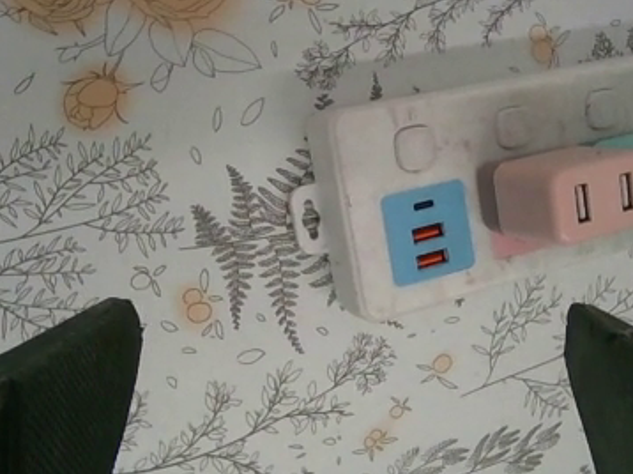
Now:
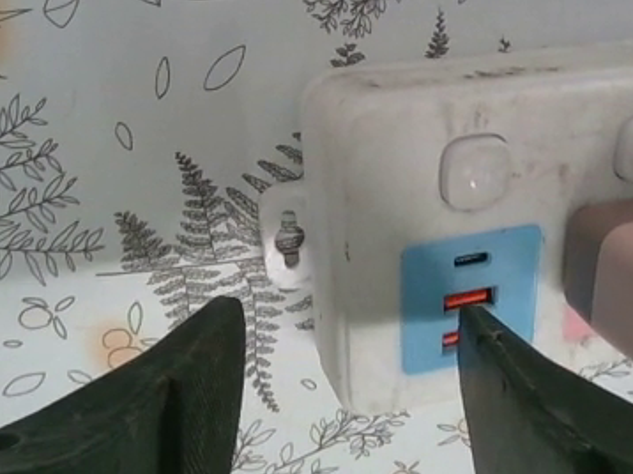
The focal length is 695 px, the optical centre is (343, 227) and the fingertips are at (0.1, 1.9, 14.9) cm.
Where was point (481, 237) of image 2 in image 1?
[427, 189]
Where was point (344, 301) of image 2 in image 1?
[351, 235]
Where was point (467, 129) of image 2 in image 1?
[406, 122]
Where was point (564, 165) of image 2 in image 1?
[467, 140]
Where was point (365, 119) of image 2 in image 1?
[347, 119]
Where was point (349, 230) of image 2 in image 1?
[347, 187]
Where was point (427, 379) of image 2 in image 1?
[412, 289]
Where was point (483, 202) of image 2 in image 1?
[423, 165]
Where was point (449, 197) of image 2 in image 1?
[403, 163]
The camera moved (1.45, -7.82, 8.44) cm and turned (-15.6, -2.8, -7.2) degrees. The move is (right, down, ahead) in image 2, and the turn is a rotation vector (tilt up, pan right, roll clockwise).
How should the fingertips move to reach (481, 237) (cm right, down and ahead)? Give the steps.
In image 1: (427, 189)
Lens distortion: small
Corrected for the turn = (427, 189) rotated by (15.6, 2.8, 7.2) degrees = (484, 5)
Parallax in y = 5 - 237 = -232 px
Pixels from centre = 5 - 227 = -222 px
Depth = (focal length * move down - pixels from centre * move ahead) / parallax = (695 * (-7.82) - (-222) * 8.44) / (-232) = (-5434.9 - (-1873.68)) / (-232) = -3561.22 / (-232) = 15.4 cm
Right of the camera = (x - centre x) * depth / focal length = (481 - 343) * 15.4 / 695 = 3.1 cm
Down from the camera = (y - centre y) * depth / focal length = (237 - 227) * 15.4 / 695 = 0.2 cm
Offset = (right, down, depth) - fingertips = (3.1, 0.2, 15.4) - (0.1, 1.9, 14.9) = (3.0, -1.7, 0.5) cm
Between the fingers? no
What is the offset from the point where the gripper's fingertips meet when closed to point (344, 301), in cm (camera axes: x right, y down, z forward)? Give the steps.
In image 1: (351, 235)
Lens distortion: small
Corrected for the turn = (351, 235) rotated by (15.6, 2.8, 7.2) degrees = (397, 45)
Parallax in y = 45 - 301 = -256 px
Pixels from centre = 45 - 227 = -182 px
Depth = (focal length * move down - pixels from centre * move ahead) / parallax = (695 * (-7.82) - (-182) * 8.44) / (-256) = (-5434.9 - (-1536.08)) / (-256) = -3898.82 / (-256) = 15.2 cm
Right of the camera = (x - centre x) * depth / focal length = (344 - 343) * 15.2 / 695 = 0.0 cm
Down from the camera = (y - centre y) * depth / focal length = (301 - 227) * 15.2 / 695 = 1.6 cm
Offset = (right, down, depth) - fingertips = (0.0, 1.6, 15.2) - (0.1, 1.9, 14.9) = (-0.1, -0.3, 0.3) cm
Between the fingers? yes
